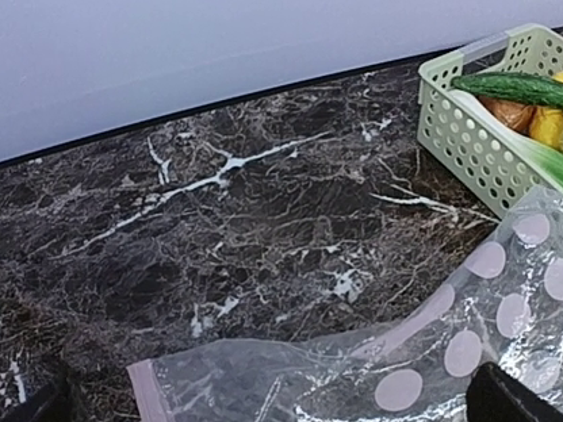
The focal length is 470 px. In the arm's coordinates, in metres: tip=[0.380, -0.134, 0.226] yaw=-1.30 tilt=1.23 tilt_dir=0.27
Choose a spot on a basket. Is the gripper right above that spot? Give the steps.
Basket: pixel (471, 144)
Spot straight below the gripper: below the image
Gap right in the image ~ 0.163 m
Gap up in the image ~ 0.241 m
Image right, in the arm's axes = (cos(yaw), sin(yaw)) = (cos(-1.30), sin(-1.30)) = (0.267, -0.964)
Image up, in the arm's axes = (-sin(yaw), cos(yaw)) = (0.964, 0.267)
Move = gap right * image right + gap up * image up = 0.163 * (0.267, -0.964) + 0.241 * (0.964, 0.267) = (0.276, -0.093) m
Target = tip + move = (0.380, -0.134) + (0.276, -0.093) = (0.656, -0.227) m
Length of the move = sqrt(0.276**2 + (-0.093)**2) = 0.291 m
Lined up (within 0.02 m)? 0.291 >= 0.02, so no
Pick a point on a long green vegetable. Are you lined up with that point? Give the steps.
Long green vegetable: pixel (519, 87)
Spot straight below the gripper: below the image
Gap right in the image ~ 0.224 m
Gap up in the image ~ 0.289 m
Image right, in the arm's axes = (cos(yaw), sin(yaw)) = (cos(-1.30), sin(-1.30)) = (0.267, -0.964)
Image up, in the arm's axes = (-sin(yaw), cos(yaw)) = (0.964, 0.267)
Move = gap right * image right + gap up * image up = 0.224 * (0.267, -0.964) + 0.289 * (0.964, 0.267) = (0.338, -0.139) m
Target = tip + move = (0.380, -0.134) + (0.338, -0.139) = (0.718, -0.273) m
Length of the move = sqrt(0.338**2 + (-0.139)**2) = 0.365 m
Lined up (within 0.02 m)? 0.365 >= 0.02, so no
